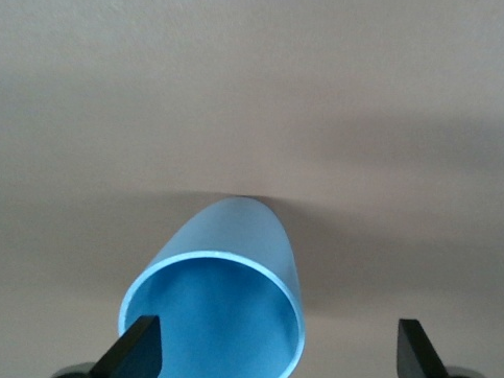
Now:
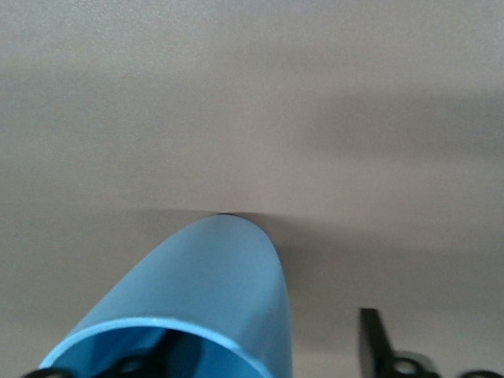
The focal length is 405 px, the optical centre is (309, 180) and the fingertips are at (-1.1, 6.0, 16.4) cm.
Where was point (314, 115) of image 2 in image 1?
[318, 122]
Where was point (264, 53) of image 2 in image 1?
[280, 71]
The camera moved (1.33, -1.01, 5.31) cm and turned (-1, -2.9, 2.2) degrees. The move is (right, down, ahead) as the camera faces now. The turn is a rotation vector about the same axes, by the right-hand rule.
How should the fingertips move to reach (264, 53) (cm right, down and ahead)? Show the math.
Match in image 1: (280, 71)
Lens distortion: small
Without the rotation = (280, 71) rotated by (1, 2.9, -2.2) degrees = (296, 64)
Disparity in x = 296 - 264 = 32 px
Pixels from centre = 296 - 309 = -13 px
Depth = (focal length · move right - pixels from centre · move ahead) / disparity = (405 · 1.33 - (-13) · 5.31) / 32 = (538.65 - (-69.03)) / 32 = 607.68 / 32 = 19.0 cm
Right of the camera = (x - centre x) · depth / focal length = (264 - 309) · 19.0 / 405 = -2.1 cm
Down from the camera = (y - centre y) · depth / focal length = (53 - 180) · 19.0 / 405 = -6.0 cm
From the fingertips = (right, down, depth) - fingertips = (-2.1, -6.0, 19.0) - (-1.1, 6.0, 16.4) = (-1.0, -12.0, 2.6) cm
Between the fingers? no
